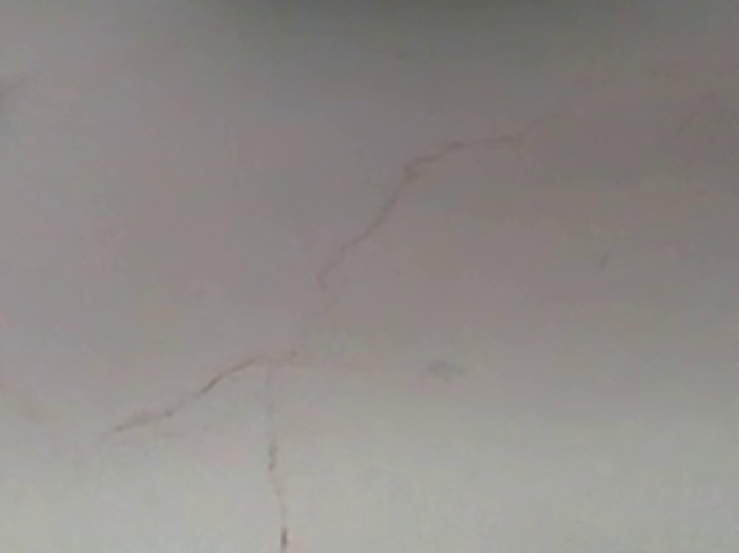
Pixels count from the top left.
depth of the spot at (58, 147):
10.0 inches
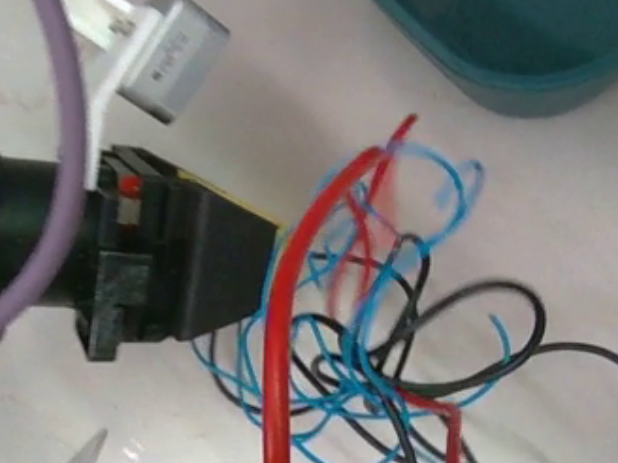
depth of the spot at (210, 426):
13.6 inches
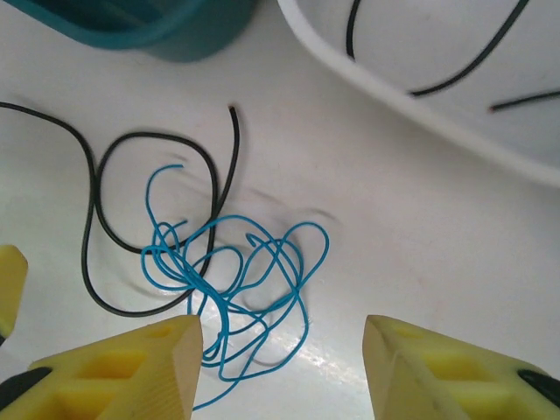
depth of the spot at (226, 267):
8.0 inches
